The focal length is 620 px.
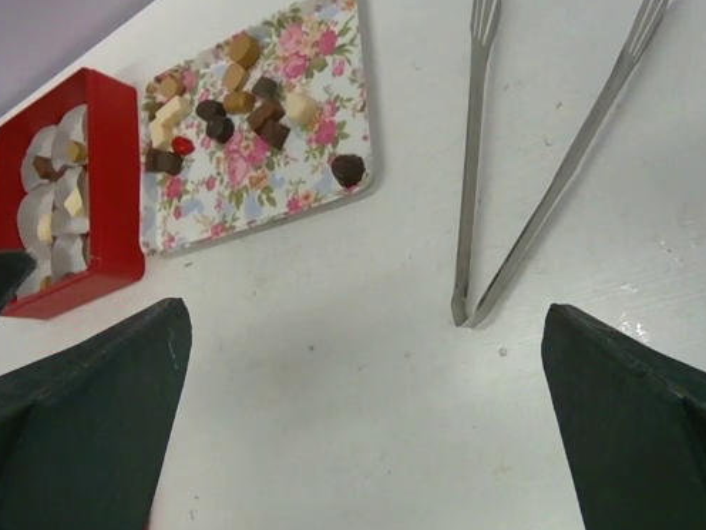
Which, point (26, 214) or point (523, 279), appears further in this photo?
point (26, 214)

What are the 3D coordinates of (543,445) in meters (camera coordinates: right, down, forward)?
(0.128, 0.121, 0.417)

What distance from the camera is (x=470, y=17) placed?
1.635ft

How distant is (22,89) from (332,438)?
71.0 cm

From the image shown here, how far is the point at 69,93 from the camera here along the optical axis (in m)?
0.752

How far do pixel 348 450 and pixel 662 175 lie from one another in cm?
31.2

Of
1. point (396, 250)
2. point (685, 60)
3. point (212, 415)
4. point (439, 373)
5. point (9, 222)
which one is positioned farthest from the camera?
point (9, 222)

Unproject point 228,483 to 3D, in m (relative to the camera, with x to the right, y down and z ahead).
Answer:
(-0.111, 0.196, 0.568)

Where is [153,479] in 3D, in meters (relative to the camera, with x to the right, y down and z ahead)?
(-0.041, 0.043, 0.129)

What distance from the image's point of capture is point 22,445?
0.081m

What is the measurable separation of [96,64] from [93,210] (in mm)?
268

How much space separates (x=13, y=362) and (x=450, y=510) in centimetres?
61.4

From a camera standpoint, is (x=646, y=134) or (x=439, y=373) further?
(x=439, y=373)

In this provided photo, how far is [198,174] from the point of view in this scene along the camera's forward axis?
65.2cm

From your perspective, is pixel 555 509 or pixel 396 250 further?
pixel 396 250

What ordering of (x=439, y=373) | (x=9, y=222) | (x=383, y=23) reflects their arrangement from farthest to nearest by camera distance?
1. (x=9, y=222)
2. (x=383, y=23)
3. (x=439, y=373)

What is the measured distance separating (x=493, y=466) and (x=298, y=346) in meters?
0.197

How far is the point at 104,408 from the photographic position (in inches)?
4.13

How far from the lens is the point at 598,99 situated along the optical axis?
42.6 centimetres

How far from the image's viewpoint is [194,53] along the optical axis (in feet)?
2.282

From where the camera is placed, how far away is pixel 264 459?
1.804 feet

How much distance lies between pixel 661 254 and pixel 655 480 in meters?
0.341

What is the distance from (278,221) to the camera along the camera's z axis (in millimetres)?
584
